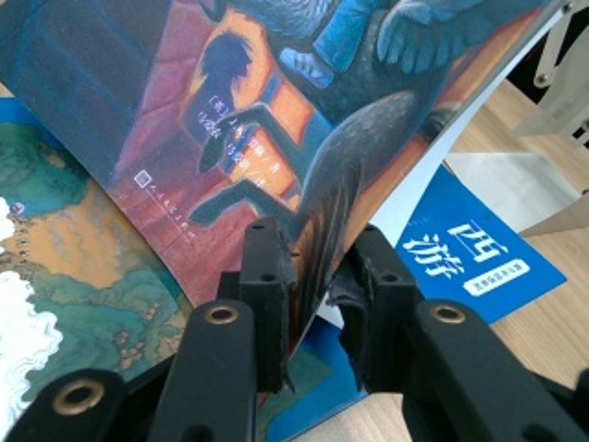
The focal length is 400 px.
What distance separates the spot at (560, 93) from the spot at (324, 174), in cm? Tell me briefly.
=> Roughly 34.0 centimetres in a straight line.
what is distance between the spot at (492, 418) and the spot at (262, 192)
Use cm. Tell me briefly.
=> Roughly 7.7 centimetres.
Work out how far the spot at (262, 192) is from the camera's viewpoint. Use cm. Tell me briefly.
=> That's 11.1 centimetres.
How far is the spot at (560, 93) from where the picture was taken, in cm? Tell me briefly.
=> 34.5 centimetres.
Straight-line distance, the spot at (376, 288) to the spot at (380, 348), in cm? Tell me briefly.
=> Just about 1.2 centimetres.
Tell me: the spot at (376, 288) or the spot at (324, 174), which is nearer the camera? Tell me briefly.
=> That's the spot at (376, 288).
